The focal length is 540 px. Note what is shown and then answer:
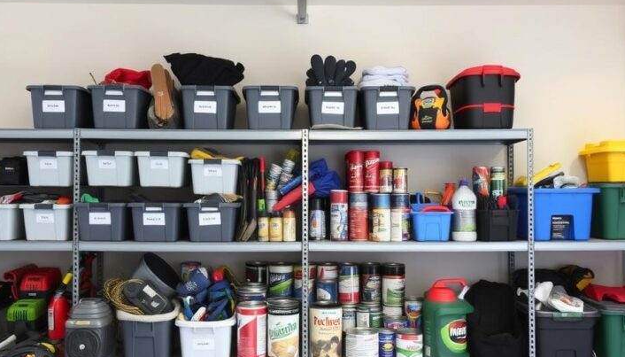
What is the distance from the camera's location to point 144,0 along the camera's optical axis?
13.7 ft

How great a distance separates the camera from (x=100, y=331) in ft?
11.1

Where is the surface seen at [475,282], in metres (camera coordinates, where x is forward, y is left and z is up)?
(4.14, -1.25, -0.79)

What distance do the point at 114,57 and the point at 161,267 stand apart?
1686mm

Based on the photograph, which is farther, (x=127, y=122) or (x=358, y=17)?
(x=358, y=17)

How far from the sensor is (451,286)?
4.08 meters

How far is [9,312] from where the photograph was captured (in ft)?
12.0

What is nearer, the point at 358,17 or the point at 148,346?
the point at 148,346

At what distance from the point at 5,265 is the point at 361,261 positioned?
2.74 meters

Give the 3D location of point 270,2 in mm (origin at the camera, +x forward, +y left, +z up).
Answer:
(4185, 327, 1368)

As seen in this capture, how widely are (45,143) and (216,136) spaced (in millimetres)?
1523

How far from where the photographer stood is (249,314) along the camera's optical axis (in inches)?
137

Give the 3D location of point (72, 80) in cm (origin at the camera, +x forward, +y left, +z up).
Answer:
(418, 187, 76)

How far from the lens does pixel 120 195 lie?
13.6 feet

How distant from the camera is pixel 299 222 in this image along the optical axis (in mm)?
4046

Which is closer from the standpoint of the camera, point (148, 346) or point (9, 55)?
point (148, 346)

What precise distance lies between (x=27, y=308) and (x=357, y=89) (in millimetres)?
2674

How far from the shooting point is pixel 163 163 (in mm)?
3584

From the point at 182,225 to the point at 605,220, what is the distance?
2.88 metres

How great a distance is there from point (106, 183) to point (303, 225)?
134 cm

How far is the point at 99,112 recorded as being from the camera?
358 centimetres
